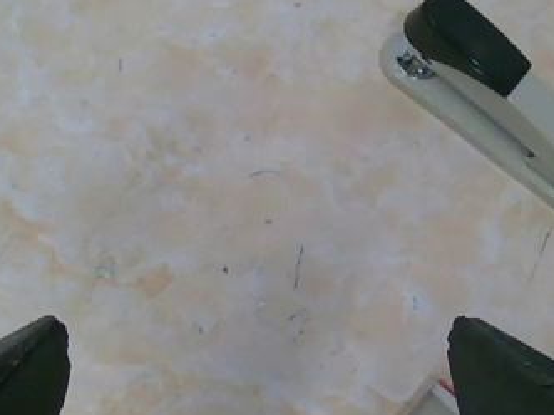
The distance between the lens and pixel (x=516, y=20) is 408 mm.
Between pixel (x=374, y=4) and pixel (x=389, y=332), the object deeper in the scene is pixel (x=374, y=4).
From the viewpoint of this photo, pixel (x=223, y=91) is 378 mm away.
